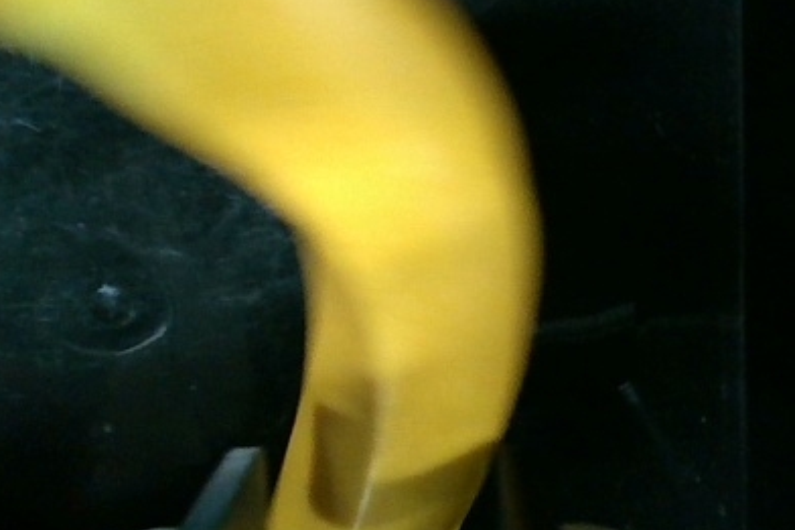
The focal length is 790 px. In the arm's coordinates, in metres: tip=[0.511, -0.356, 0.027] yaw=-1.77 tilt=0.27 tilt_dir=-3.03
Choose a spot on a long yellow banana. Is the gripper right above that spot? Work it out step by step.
Long yellow banana: at (270, 41)
Spot straight below the gripper: (382, 489)
Gap right in the image ≈ -0.013 m
Gap up in the image ≈ 0.097 m
Image right, in the arm's axes = (cos(yaw), sin(yaw)) = (cos(-1.77), sin(-1.77)) = (-0.198, -0.980)
Image up, in the arm's axes = (-sin(yaw), cos(yaw)) = (0.980, -0.198)
Move = gap right * image right + gap up * image up = -0.013 * (-0.198, -0.980) + 0.097 * (0.980, -0.198) = (0.098, -0.006) m
New position = tip + move = (0.511, -0.356) + (0.098, -0.006) = (0.609, -0.362) m
Distance to move = sqrt(0.098^2 + (-0.006)^2) = 0.098 m
Lined up (within 0.02 m)? 0.098 >= 0.02, so no
